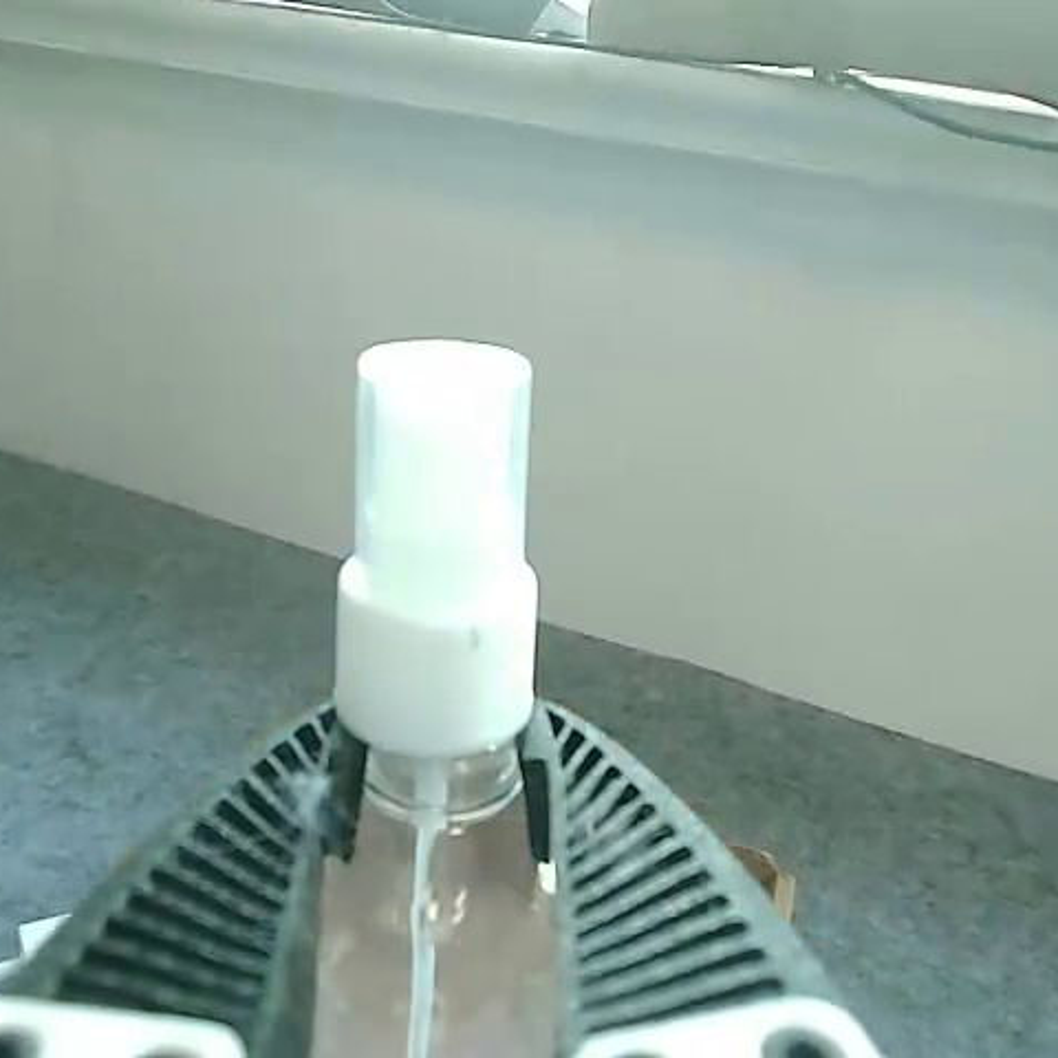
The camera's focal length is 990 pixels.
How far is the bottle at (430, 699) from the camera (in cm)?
11.6
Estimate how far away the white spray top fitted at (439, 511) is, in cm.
10.9
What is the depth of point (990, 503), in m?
0.41
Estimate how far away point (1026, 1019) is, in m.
0.33
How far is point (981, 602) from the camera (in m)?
0.42
